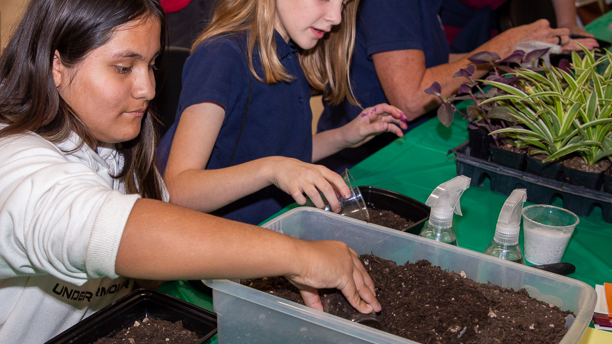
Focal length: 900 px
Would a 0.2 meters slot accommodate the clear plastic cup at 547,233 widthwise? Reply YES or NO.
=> YES
